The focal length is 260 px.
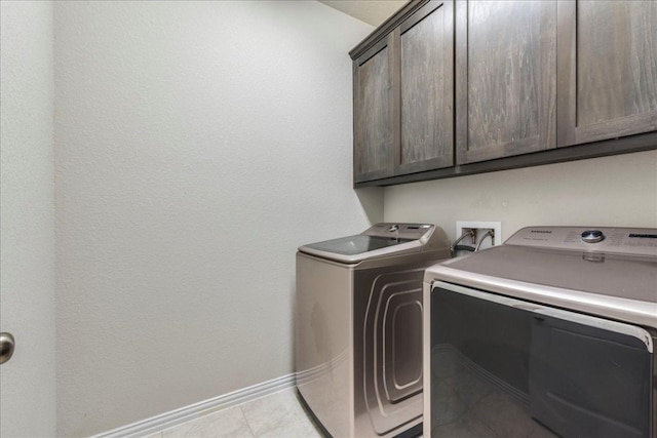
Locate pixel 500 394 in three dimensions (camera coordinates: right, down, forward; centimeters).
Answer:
(46, 47, 71)

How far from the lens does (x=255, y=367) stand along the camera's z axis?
1.62 m

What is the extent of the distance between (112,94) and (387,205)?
1785 mm

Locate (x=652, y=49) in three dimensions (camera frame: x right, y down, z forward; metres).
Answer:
(0.90, -0.47, 0.73)

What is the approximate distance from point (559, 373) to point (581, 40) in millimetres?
1008

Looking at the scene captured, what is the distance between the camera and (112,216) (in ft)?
4.15

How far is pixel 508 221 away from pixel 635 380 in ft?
3.11

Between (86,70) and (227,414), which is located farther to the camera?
(227,414)

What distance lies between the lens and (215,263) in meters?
1.51

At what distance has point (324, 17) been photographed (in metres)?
1.82

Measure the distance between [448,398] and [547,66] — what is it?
119 centimetres

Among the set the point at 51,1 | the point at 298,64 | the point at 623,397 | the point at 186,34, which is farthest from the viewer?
the point at 298,64

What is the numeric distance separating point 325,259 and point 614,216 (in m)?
1.16

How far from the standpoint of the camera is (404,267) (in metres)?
1.26

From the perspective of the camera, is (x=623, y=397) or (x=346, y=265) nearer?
(x=623, y=397)

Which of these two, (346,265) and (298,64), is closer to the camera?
(346,265)

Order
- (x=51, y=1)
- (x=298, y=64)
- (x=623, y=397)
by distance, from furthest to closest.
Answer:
(x=298, y=64) → (x=51, y=1) → (x=623, y=397)

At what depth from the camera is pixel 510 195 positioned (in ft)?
4.39

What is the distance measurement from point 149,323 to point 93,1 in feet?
5.07

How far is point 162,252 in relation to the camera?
4.52ft

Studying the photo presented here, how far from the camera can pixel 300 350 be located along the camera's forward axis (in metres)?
1.56

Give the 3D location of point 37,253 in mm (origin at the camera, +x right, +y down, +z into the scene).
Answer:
(-1010, 121, 919)

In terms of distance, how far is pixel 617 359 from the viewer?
523 mm
